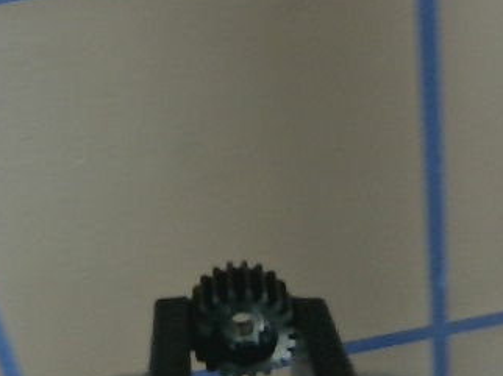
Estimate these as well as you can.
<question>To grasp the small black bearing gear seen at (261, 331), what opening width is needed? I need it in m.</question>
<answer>Roughly 0.019 meters.</answer>
